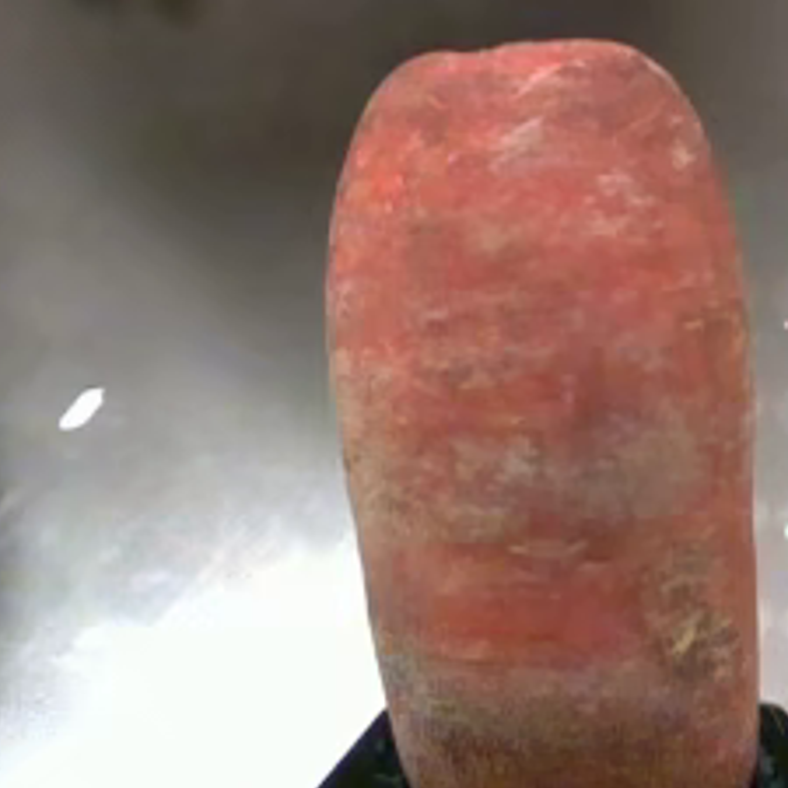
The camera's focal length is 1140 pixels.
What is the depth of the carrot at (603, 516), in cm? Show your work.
Physical size ≈ 2.5 cm
Edge pixels: (359, 532), (747, 507)
Size in pixels = √((747 - 359)² + (532 - 507)²) = 389 px
Depth = focal length · physical size / size in pixels = 1140 · 2.5 / 389 = 7.3 cm
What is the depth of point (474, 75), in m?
0.07
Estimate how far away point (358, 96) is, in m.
0.17
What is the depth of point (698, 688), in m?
0.07
